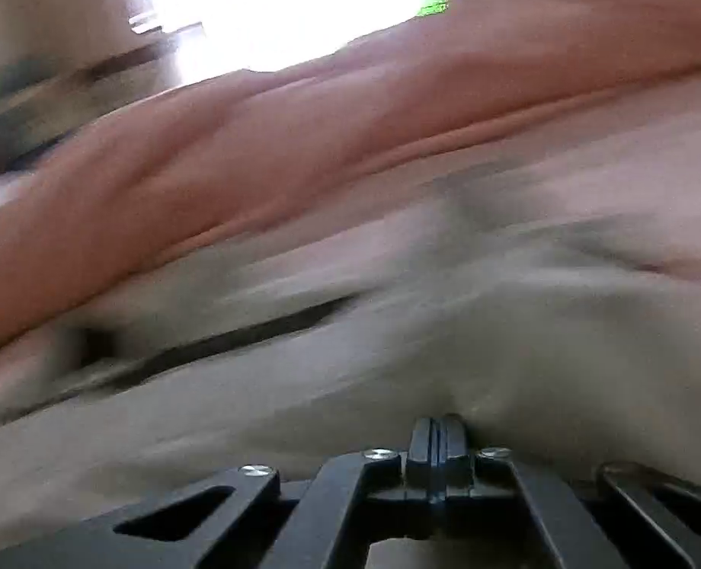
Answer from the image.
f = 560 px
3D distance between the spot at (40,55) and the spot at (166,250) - 218.8 cm.
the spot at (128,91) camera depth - 209.5 cm.
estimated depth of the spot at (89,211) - 59.4 cm.
